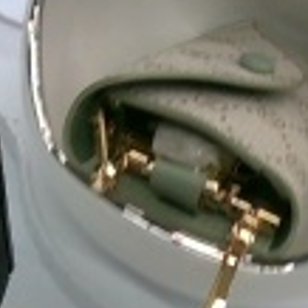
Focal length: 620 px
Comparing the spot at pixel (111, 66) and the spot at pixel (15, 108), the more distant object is the spot at pixel (15, 108).
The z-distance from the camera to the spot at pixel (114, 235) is 15.8 centimetres.
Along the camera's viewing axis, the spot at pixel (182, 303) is 19.5 centimetres out.
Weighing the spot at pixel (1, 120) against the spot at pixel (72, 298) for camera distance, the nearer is the spot at pixel (72, 298).
